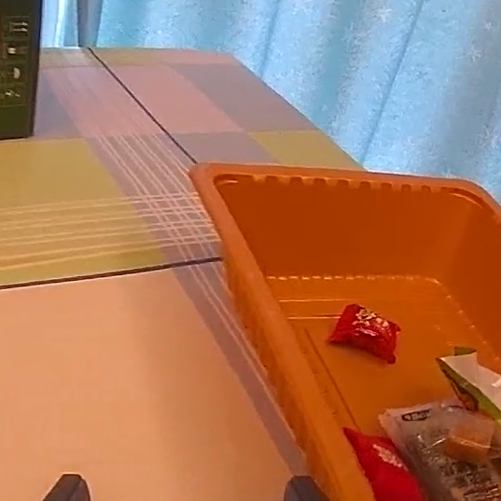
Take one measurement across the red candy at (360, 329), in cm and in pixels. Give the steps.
Actual size ≈ 3.7 cm
Edge pixels: (337, 321), (396, 342)
Apparent size = √((396 - 337)² + (342 - 321)²) = 63 px
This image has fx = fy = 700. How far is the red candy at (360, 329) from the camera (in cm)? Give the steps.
Depth = focal length · actual size / apparent size = 700 · 3.7 / 63 = 41.1 cm
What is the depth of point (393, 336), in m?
0.39
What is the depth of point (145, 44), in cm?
82.9
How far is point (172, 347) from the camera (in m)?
0.37
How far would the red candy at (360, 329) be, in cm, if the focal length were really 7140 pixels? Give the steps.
Depth = focal length · actual size / apparent size = 7140 · 3.7 / 63 = 419.3 cm
